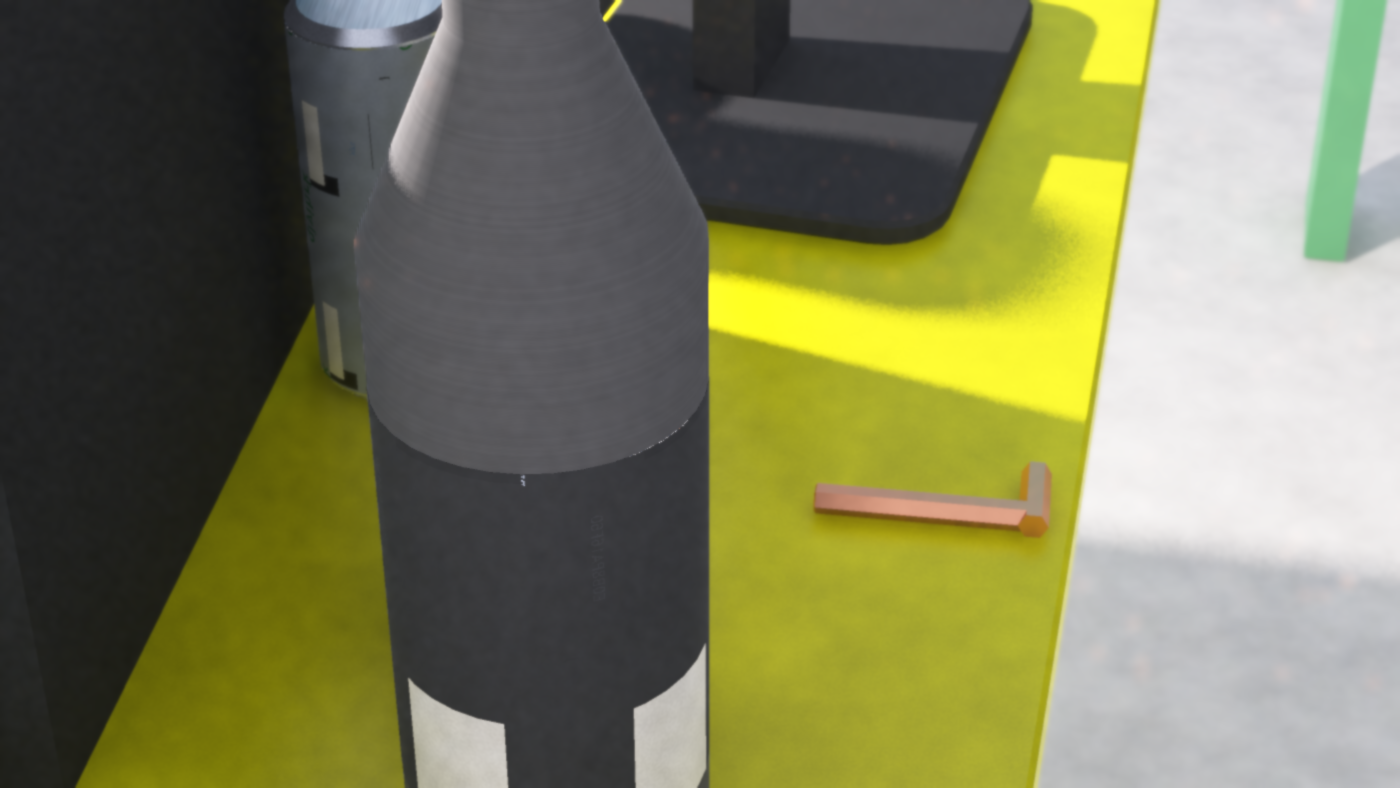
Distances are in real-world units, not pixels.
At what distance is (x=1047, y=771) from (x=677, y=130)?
1.012 m

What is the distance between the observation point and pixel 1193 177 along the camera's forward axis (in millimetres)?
2599

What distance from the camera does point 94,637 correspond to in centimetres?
66.2

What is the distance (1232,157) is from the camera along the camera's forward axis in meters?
2.635

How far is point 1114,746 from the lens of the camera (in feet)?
6.110

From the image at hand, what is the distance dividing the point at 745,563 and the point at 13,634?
22.0 cm

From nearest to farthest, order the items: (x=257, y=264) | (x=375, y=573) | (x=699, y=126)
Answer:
(x=375, y=573), (x=257, y=264), (x=699, y=126)

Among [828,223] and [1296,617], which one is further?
[1296,617]

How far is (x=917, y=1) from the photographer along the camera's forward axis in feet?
3.408

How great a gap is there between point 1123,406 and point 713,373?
4.830ft

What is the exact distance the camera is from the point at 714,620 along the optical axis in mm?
713

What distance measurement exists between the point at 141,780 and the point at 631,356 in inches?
9.05

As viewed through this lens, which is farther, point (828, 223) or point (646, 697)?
point (828, 223)

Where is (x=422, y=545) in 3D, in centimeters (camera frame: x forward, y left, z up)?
(53.8, 6.1, -3.3)

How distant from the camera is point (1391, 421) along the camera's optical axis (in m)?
2.221

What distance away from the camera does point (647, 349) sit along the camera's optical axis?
0.511 metres

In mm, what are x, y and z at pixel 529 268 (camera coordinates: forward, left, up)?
(494, 34, 25)
